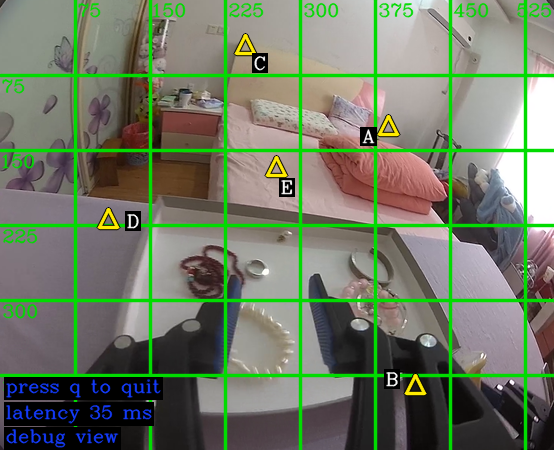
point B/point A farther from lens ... point A
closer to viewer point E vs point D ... point D
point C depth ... 145 cm
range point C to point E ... 122 cm
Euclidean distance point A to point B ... 271 cm
